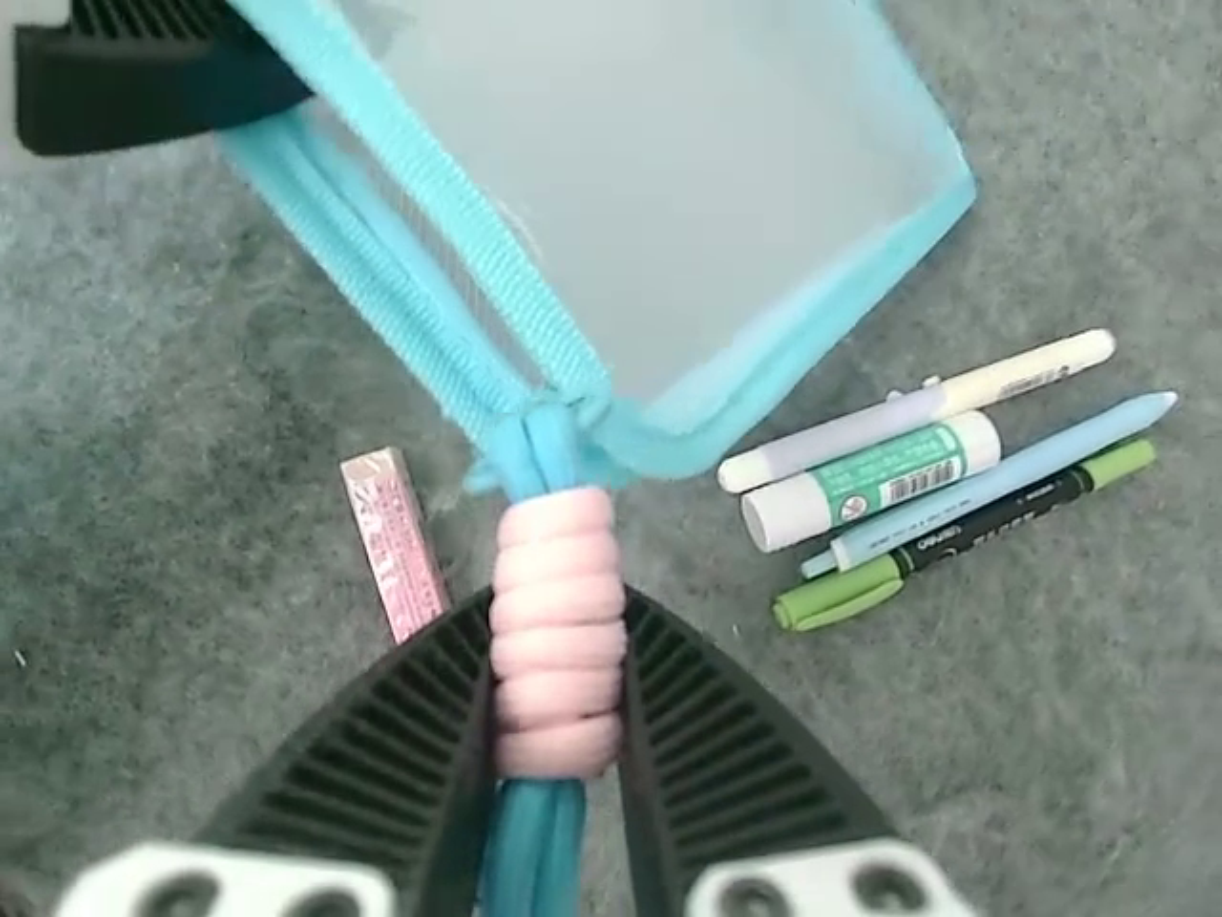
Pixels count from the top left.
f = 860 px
Q1. To slide the pink eraser away from the centre of the photo, which side of it should I push, right or left?
A1. Right.

Q2. Which way should the pink eraser slide to get closer to the centre of the photo, left or right?
A2. Right.

